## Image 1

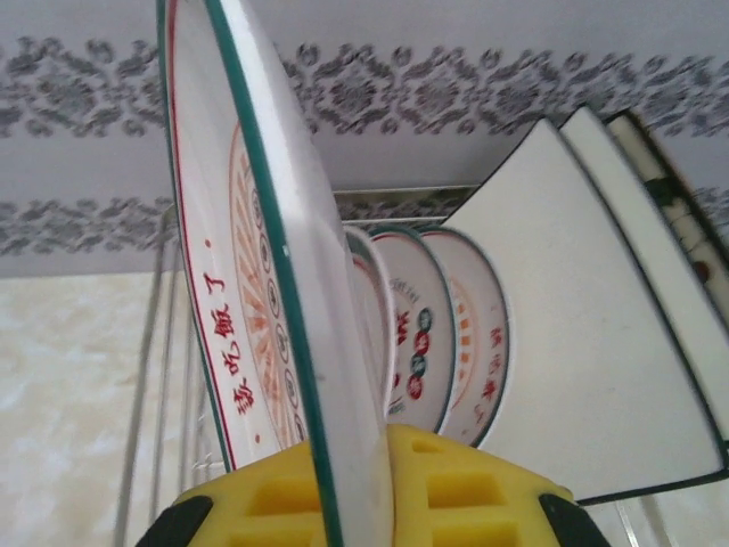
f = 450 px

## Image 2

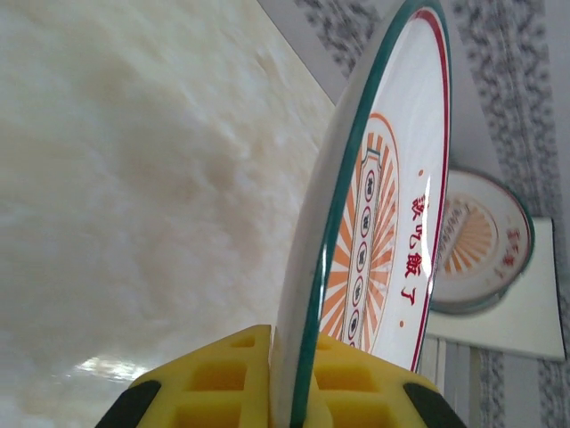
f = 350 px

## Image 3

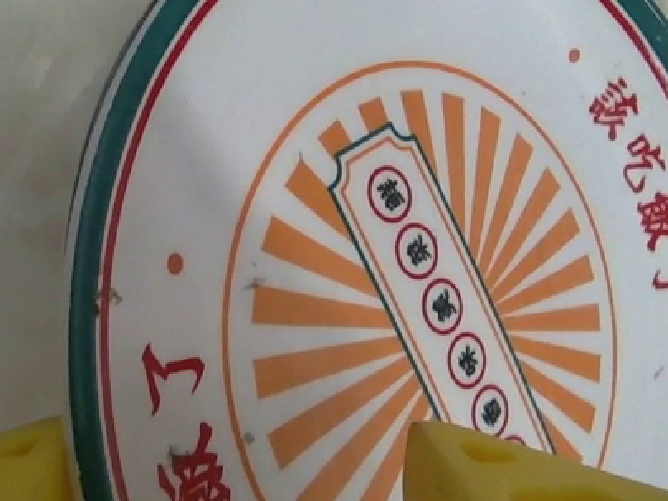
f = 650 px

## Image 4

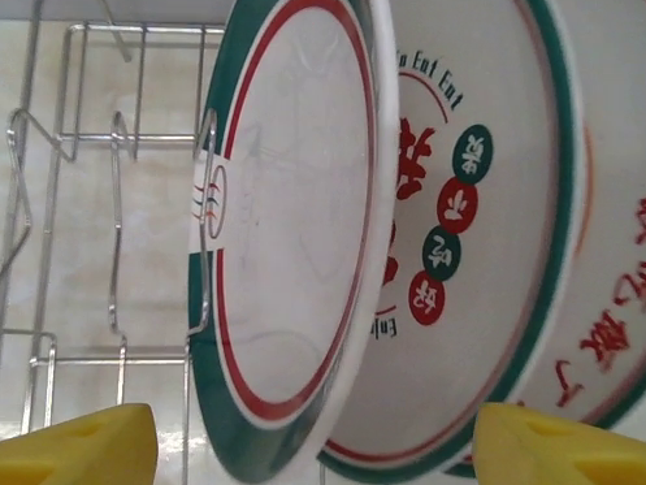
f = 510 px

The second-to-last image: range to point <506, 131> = 16 cm
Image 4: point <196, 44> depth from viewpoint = 29 cm
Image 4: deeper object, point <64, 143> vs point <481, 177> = point <64, 143>
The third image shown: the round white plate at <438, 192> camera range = 15 cm
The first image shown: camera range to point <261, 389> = 19 cm
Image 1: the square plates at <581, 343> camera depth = 25 cm
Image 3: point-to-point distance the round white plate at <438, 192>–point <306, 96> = 4 cm
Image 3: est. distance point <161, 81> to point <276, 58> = 3 cm
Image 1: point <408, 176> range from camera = 37 cm
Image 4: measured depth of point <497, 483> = 9 cm
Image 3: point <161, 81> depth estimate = 10 cm
